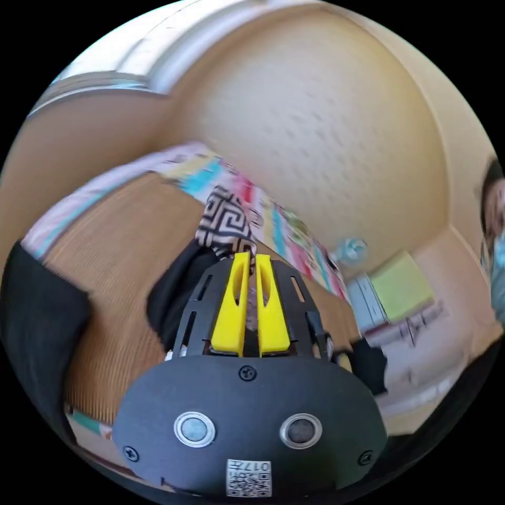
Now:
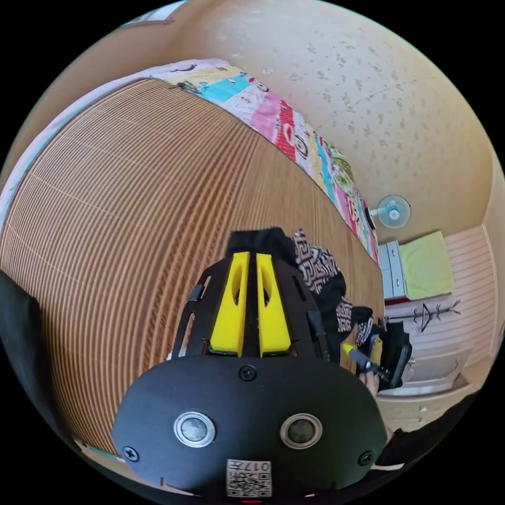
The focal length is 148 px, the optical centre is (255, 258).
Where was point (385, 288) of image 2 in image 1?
[359, 319]
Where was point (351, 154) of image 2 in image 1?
[304, 213]
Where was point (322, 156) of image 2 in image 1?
[277, 221]
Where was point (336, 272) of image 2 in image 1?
hidden
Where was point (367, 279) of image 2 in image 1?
[329, 312]
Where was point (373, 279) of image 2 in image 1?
[338, 312]
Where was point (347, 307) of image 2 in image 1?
hidden
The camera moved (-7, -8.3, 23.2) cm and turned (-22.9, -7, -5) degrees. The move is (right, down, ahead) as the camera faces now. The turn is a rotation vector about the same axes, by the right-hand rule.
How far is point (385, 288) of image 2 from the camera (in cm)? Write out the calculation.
In image 1: (359, 319)
Lens distortion: too large to triangulate
Estimated depth ≈ 177.6 cm
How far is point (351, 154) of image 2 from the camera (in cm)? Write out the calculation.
In image 1: (304, 213)
Lens distortion: too large to triangulate
Estimated depth ≈ 101.8 cm
